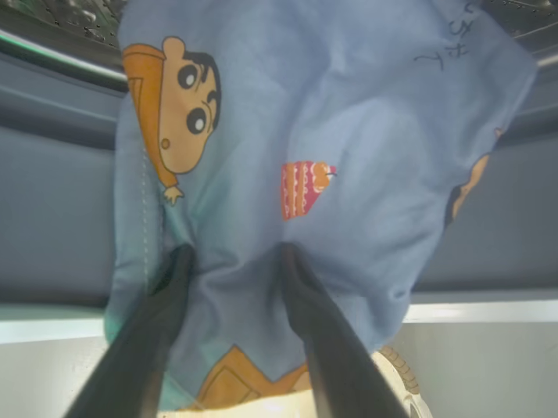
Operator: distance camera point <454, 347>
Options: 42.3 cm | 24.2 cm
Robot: 42.3 cm
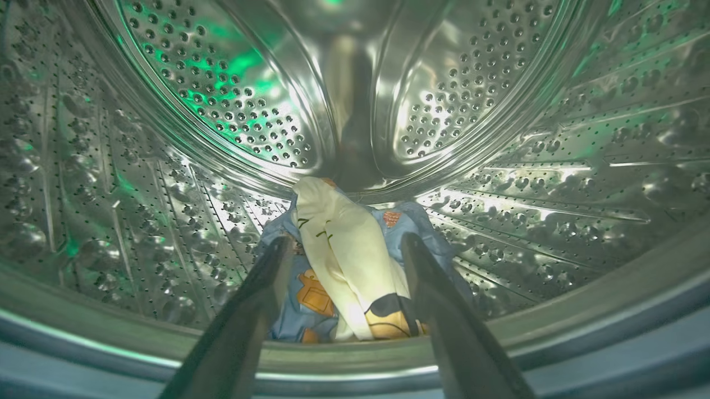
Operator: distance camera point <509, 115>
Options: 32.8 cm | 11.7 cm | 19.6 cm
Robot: 32.8 cm
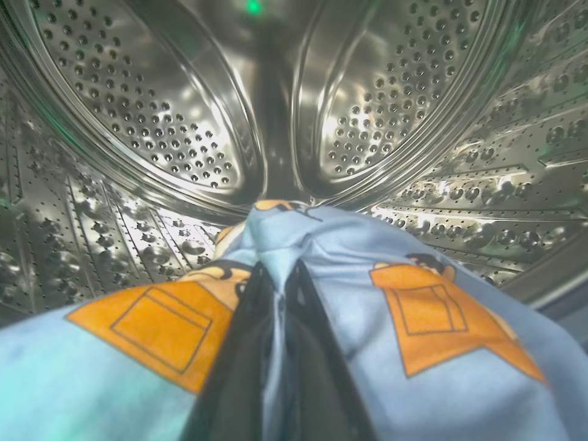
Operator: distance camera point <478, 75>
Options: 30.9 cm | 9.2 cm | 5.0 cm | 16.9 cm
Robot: 30.9 cm
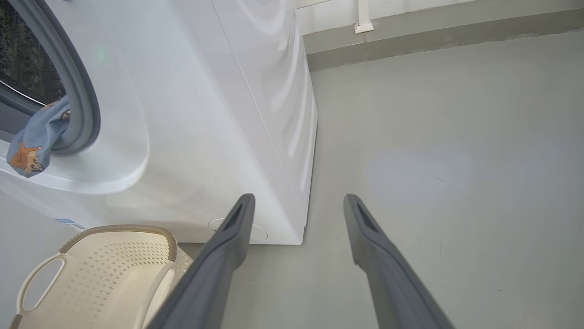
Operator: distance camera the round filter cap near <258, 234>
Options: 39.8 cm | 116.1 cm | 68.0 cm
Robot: 39.8 cm
